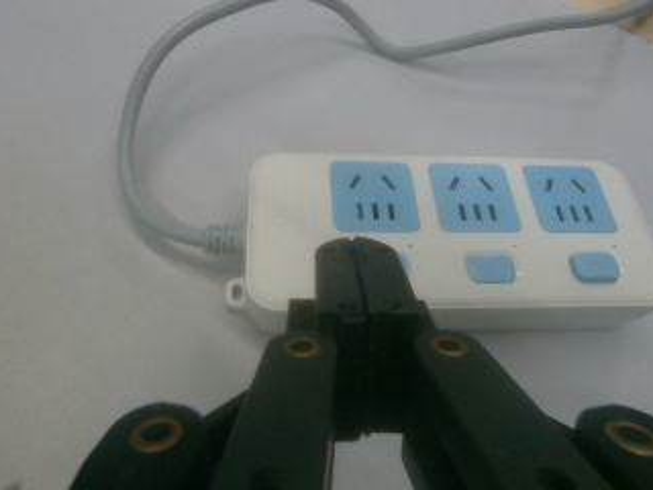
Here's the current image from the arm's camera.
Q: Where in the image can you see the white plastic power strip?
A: (456, 246)
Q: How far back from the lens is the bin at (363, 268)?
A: Not in view.
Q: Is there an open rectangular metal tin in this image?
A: No.
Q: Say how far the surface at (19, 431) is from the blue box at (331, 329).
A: No blue box visible.
